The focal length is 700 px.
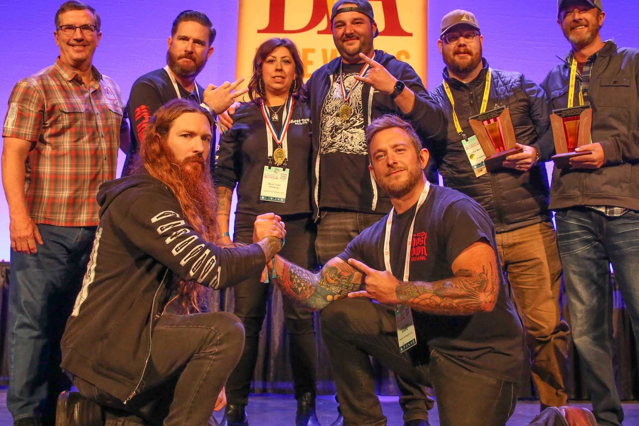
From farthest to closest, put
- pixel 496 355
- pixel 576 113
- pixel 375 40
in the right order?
pixel 375 40, pixel 576 113, pixel 496 355

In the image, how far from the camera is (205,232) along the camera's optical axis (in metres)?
2.28

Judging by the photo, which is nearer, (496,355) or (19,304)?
(496,355)

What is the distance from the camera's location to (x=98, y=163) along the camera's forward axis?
9.20ft

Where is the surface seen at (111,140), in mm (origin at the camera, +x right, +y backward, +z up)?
(-843, -2870, 297)

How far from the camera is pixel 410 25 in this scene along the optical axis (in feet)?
13.8

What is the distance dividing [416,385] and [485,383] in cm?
77

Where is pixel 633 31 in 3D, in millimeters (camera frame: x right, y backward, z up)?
(2107, -4520, 1216)

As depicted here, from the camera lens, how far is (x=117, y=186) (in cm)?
215

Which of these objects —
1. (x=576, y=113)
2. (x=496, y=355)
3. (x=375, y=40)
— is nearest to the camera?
(x=496, y=355)

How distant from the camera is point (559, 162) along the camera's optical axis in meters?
2.68

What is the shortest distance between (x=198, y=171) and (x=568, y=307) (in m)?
1.65

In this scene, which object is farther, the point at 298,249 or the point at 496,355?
the point at 298,249

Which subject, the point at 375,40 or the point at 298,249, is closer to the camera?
the point at 298,249

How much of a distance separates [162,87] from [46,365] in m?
1.16

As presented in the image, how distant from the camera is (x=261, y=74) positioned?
2984mm

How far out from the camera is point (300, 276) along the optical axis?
2367 mm

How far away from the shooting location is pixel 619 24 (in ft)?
14.8

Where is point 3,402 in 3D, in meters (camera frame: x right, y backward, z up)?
(-1.59, -3.67, -0.95)

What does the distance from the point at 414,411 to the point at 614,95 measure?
1.45 metres

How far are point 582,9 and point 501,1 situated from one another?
198cm

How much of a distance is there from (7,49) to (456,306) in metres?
3.99

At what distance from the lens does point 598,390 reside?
2569mm
